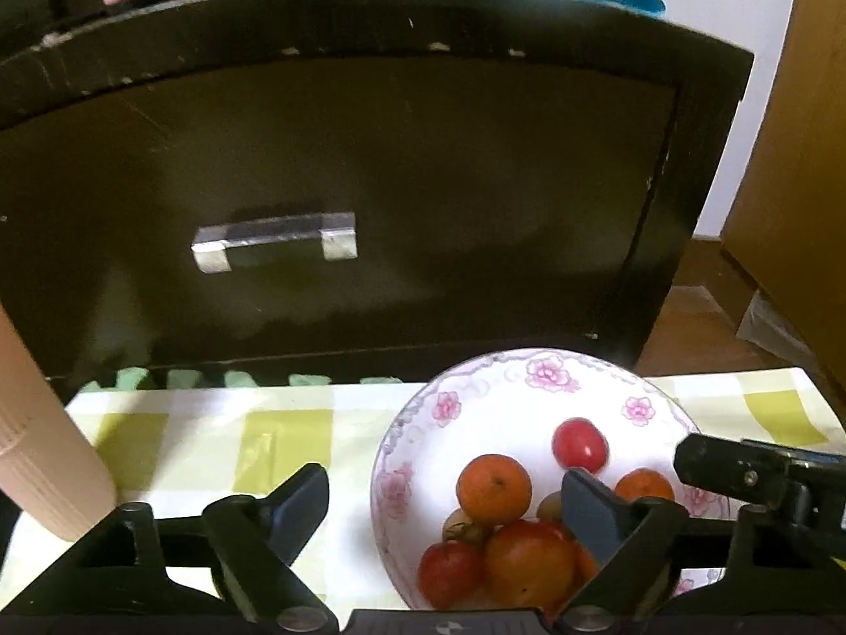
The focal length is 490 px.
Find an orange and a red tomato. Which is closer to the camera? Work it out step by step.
Orange: at (494, 487), depth ≈ 21.1 cm
Red tomato: at (580, 445), depth ≈ 25.3 cm
Depths: 21.1 < 25.3
Answer: orange
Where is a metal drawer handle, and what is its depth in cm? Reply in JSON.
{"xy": [275, 243], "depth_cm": 24.3}
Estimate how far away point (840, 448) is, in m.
0.269
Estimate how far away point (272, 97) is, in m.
0.200
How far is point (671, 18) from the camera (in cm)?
52.7
